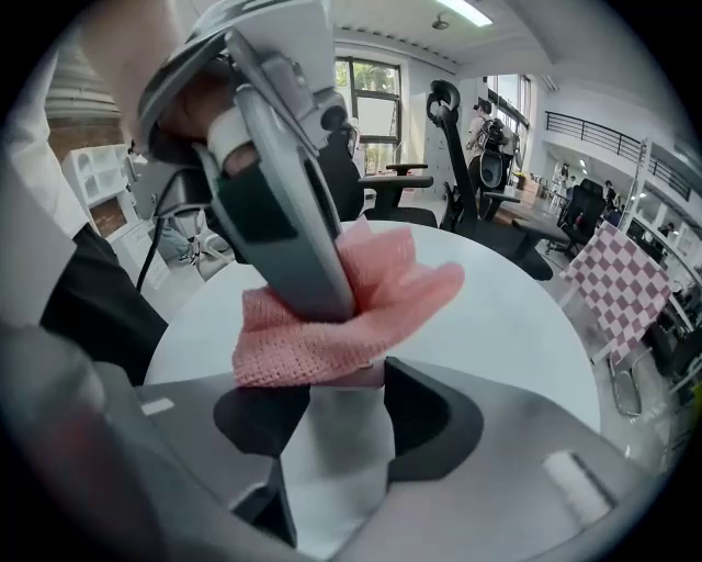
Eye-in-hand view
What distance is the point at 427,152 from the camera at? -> 222.8 cm.
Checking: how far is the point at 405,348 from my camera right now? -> It's about 13.3 cm away.
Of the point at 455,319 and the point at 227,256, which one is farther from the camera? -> the point at 227,256
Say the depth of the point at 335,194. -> I'd estimate 72.7 cm.
